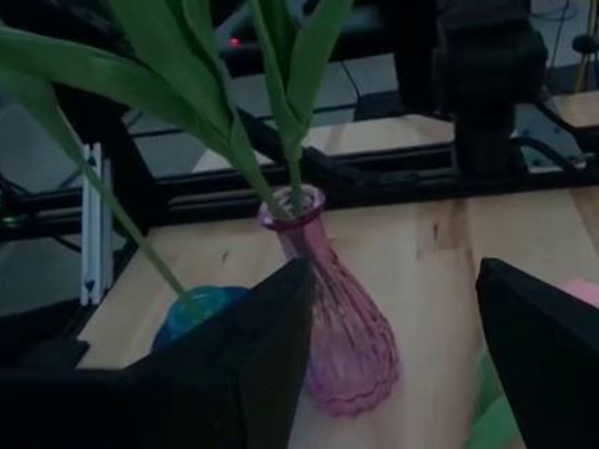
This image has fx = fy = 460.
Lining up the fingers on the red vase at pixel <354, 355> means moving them 1.2 centimetres left and 12.1 centimetres down.
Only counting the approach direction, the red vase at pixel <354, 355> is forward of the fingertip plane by 11.8 centimetres.
